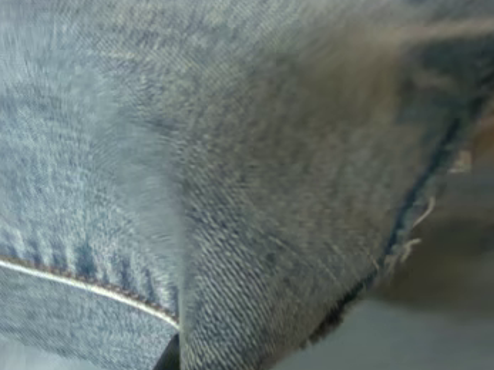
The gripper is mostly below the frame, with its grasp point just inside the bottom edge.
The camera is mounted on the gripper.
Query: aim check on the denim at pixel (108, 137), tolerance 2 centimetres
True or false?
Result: false
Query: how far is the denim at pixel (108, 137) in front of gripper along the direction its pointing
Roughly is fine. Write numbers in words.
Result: six centimetres
